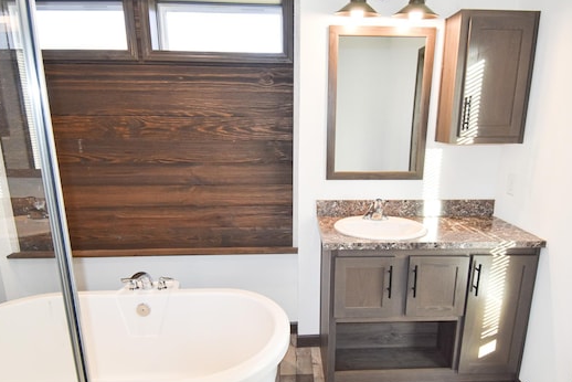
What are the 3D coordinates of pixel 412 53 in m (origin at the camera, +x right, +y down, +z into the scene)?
(0.74, -0.80, 2.21)

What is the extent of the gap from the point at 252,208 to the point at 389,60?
4.13ft

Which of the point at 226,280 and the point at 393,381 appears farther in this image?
the point at 226,280

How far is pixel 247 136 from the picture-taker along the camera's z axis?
249cm

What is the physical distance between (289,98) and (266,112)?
0.17m

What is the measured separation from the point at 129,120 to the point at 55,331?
1295 mm

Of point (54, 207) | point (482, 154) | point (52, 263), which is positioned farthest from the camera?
point (482, 154)

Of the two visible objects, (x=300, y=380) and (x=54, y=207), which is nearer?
(x=54, y=207)

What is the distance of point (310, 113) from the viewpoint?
7.40 ft

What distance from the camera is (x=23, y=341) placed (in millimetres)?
2036

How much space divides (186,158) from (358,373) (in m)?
1.67

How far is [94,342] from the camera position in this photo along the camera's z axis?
7.47ft

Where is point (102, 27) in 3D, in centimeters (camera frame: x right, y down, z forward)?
(-107, -96, 237)

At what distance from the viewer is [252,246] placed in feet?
8.62

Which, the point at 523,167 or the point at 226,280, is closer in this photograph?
the point at 523,167

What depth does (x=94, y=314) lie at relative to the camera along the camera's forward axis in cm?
225

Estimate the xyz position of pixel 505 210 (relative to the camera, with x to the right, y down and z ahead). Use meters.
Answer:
(1.35, 0.12, 2.27)

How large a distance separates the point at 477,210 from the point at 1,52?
2.58m

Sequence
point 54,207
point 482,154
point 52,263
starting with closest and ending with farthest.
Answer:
point 54,207
point 52,263
point 482,154

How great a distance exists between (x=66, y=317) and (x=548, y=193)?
2151mm

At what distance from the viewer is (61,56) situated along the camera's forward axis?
235 cm

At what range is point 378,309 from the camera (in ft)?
6.48

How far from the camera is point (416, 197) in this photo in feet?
7.78
